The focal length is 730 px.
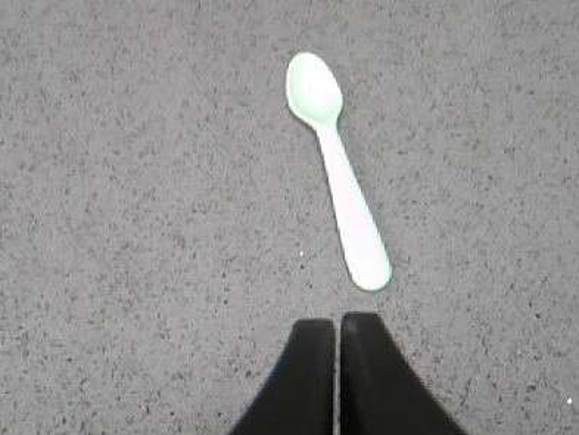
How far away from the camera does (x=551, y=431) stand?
0.345 metres

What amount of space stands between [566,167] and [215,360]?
8.98 inches

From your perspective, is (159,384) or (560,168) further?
(560,168)

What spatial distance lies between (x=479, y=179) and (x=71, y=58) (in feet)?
0.862

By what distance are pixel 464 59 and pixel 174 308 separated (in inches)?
9.50

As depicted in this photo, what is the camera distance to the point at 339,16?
18.91 inches

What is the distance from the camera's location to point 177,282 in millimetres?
385

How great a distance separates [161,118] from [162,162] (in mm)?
32

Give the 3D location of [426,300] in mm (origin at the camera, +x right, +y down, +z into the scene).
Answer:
(72, 43, 378)

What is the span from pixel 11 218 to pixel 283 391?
0.346 m

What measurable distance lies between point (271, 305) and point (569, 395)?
0.501 ft

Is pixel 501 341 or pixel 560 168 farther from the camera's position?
pixel 560 168

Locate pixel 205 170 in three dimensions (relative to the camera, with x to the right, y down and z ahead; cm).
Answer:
(-4.8, -2.7, 41.9)

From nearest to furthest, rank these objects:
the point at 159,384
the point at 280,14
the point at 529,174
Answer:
the point at 159,384
the point at 529,174
the point at 280,14

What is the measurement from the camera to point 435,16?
0.480 meters

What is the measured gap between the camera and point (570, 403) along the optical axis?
351mm

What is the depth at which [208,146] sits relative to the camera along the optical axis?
428 millimetres

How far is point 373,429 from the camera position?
0.085 m

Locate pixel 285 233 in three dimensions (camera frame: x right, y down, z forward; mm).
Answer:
(-2, 9, 398)

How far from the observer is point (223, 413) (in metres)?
0.351

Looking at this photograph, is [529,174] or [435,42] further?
[435,42]

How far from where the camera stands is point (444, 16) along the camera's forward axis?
48.0 centimetres

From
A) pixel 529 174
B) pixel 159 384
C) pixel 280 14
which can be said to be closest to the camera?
pixel 159 384
